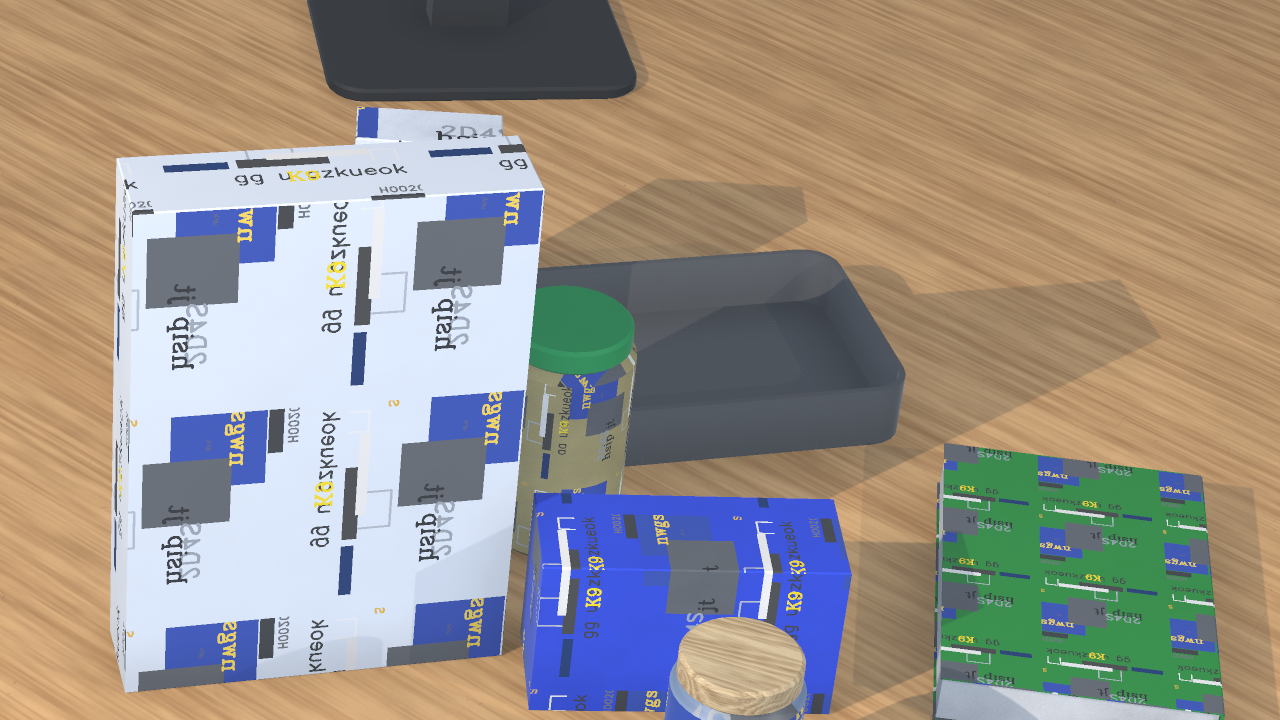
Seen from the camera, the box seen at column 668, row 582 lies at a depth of 6 ft.
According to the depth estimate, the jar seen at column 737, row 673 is 5 ft from the camera.
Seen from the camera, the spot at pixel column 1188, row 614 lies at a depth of 6 ft.
